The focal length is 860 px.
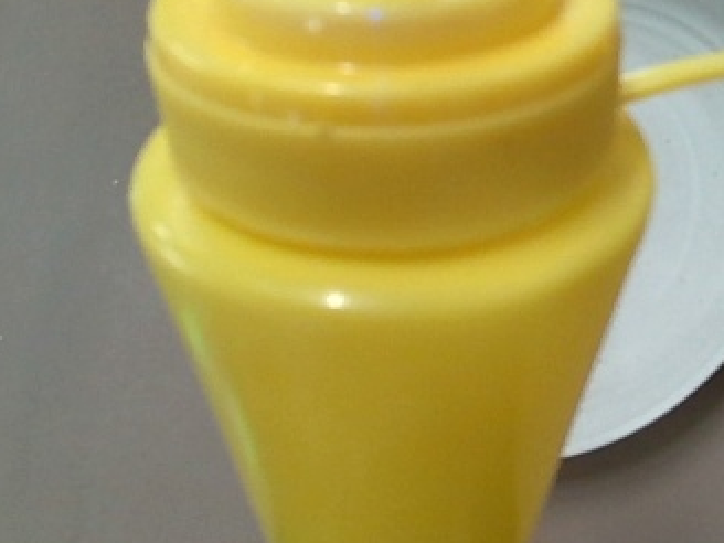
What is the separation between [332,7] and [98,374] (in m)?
0.420

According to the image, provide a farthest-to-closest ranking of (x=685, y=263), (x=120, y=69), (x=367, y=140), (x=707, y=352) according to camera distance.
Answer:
(x=120, y=69), (x=685, y=263), (x=707, y=352), (x=367, y=140)

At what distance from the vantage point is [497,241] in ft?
0.200

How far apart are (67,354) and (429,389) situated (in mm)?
438

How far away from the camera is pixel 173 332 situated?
0.428 meters

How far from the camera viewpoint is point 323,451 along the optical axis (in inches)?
2.57

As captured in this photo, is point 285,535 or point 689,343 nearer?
point 285,535

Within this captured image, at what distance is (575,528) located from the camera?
28.6cm

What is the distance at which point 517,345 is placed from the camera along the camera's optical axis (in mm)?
62

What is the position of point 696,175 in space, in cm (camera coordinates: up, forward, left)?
(3.4, 28.5, -11.7)

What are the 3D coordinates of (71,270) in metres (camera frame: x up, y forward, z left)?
(0.001, 0.485, 0.153)

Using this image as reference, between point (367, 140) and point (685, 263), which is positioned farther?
point (685, 263)

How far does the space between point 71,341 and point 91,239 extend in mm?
55

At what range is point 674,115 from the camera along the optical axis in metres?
0.296

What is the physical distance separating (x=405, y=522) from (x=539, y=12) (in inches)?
1.59

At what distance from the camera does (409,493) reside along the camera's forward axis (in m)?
0.066

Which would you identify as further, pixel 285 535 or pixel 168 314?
pixel 168 314

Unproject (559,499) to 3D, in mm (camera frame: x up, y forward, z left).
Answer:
(-80, 292, -69)

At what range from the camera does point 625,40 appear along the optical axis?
1.022 ft

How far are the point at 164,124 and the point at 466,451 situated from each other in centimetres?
3.3

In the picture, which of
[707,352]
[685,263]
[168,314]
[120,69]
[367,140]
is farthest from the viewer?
[120,69]

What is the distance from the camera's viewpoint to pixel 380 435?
63 millimetres
